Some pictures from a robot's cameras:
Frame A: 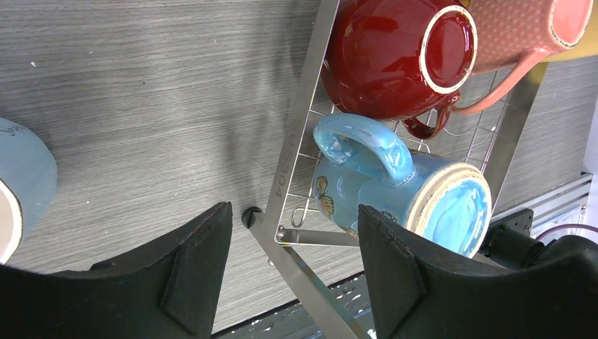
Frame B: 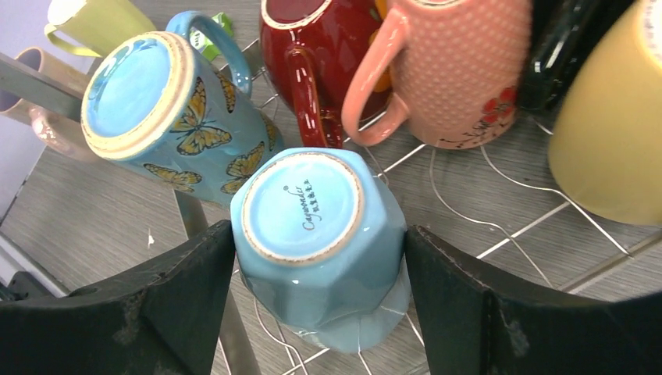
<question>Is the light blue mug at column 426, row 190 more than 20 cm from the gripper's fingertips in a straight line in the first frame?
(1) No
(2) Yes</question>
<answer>1</answer>
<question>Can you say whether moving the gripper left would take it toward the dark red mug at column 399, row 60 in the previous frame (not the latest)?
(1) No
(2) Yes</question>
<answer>1</answer>
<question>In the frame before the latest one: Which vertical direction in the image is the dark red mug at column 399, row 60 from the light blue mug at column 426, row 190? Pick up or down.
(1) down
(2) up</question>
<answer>2</answer>
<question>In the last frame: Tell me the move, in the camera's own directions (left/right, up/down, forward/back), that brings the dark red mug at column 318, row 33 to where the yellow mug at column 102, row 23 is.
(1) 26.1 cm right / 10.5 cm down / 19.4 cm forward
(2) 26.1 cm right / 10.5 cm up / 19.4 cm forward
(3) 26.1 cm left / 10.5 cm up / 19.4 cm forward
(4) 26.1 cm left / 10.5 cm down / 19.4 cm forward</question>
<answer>3</answer>
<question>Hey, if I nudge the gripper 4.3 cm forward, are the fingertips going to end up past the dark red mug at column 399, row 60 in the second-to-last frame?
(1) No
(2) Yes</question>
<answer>1</answer>
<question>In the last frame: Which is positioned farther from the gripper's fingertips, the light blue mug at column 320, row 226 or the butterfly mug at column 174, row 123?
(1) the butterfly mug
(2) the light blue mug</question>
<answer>1</answer>
